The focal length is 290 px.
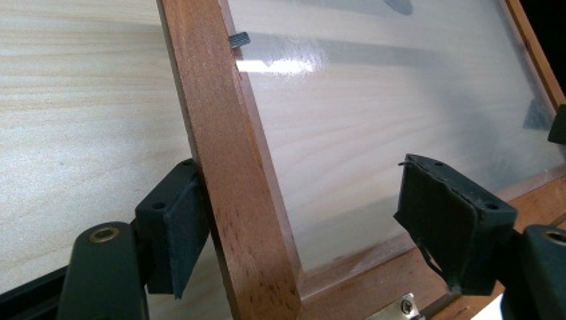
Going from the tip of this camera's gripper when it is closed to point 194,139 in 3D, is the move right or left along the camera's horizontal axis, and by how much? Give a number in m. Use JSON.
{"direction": "left", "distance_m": 0.034}

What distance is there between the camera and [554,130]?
175 mm

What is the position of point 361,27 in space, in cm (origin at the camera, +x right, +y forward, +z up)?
(6.7, 24.8, 11.4)

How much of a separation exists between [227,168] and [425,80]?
0.24 meters

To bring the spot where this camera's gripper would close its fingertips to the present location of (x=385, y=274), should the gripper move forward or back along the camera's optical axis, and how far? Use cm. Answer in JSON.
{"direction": "back", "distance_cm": 2.6}

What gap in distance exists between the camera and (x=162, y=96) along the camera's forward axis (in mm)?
141

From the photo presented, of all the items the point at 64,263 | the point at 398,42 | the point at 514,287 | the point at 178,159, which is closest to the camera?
the point at 514,287

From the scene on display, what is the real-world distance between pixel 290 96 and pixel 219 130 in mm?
103

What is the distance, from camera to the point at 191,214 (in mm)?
76

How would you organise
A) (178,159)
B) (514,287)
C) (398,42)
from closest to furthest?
(514,287), (178,159), (398,42)

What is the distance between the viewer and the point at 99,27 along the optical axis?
14.3 cm

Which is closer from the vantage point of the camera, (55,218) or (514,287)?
(514,287)

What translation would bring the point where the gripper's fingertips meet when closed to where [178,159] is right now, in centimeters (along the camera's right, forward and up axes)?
(-5.7, 1.8, 0.8)

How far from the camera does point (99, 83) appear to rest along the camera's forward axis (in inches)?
5.16

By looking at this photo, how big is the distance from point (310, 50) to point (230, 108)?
14.0 centimetres

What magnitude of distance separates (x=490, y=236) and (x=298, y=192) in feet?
0.31

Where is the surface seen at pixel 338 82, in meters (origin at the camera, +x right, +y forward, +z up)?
(0.039, 0.203, 0.055)

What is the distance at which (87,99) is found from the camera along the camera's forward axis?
12.6 cm

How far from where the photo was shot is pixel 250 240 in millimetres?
75

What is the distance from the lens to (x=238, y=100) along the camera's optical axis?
0.282 ft

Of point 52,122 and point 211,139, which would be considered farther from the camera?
point 52,122

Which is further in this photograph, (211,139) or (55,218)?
(55,218)

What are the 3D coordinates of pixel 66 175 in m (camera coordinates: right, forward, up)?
(-0.083, 0.111, -0.006)

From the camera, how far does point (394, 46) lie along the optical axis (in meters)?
0.26

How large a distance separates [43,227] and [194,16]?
9.0cm

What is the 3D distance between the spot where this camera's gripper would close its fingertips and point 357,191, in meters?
0.06

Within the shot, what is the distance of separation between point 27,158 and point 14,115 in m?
0.02
